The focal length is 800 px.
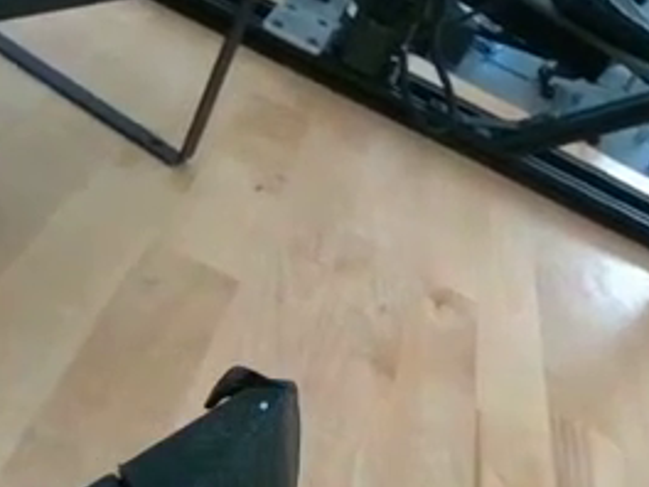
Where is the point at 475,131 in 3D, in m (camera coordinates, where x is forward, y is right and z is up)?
(0.665, 0.129, 0.094)

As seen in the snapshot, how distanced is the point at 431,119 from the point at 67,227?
352mm

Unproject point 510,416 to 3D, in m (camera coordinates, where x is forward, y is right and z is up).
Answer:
(0.421, 0.101, -0.094)

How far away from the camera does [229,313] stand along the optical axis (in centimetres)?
40.0

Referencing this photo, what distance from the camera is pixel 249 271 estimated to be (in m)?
0.431

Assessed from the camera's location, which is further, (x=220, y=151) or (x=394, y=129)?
(x=394, y=129)

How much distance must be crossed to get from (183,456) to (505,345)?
41.3 centimetres

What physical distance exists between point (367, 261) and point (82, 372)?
0.199 meters

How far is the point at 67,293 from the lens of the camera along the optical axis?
36.7 centimetres

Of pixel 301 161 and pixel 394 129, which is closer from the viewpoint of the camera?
pixel 301 161

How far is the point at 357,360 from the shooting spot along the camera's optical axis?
40.9cm

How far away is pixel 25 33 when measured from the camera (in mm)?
529

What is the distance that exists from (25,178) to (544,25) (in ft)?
2.434

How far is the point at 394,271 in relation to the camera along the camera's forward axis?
488 millimetres

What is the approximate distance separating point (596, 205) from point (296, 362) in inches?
15.59

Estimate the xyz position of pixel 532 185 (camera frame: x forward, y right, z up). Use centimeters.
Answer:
(67.7, 18.2, 5.0)

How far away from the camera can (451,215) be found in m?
0.577

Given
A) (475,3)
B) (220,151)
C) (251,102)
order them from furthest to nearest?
(475,3) > (251,102) > (220,151)

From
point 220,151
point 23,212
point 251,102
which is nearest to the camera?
point 23,212

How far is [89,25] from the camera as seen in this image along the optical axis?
0.572m

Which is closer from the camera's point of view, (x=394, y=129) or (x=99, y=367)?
(x=99, y=367)

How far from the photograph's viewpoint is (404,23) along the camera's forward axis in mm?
648

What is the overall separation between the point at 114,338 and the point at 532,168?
428 millimetres
